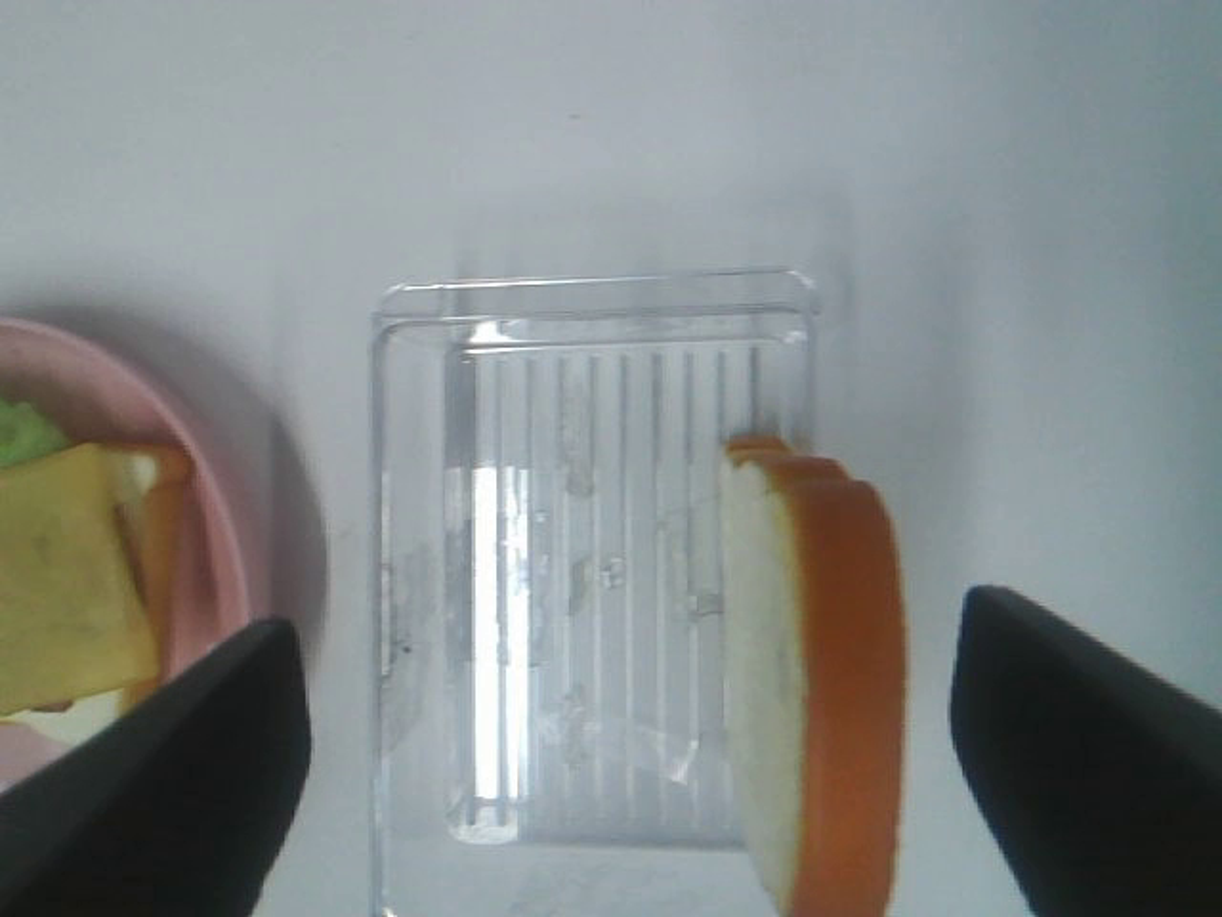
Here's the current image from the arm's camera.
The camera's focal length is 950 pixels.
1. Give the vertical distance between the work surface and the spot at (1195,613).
Its height is 0.0 in.
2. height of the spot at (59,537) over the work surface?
It's 1.4 in up.
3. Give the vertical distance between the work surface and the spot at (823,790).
It's 5.5 in up.
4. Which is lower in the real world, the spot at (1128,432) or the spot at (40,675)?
It's the spot at (1128,432).
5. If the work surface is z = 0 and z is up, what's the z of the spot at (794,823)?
Its height is 5.2 in.
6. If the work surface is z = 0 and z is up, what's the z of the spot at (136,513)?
It's 1.1 in up.
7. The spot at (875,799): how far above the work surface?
It's 5.4 in up.
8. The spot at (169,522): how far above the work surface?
It's 0.7 in up.
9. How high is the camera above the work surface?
The camera is at 12.8 in.
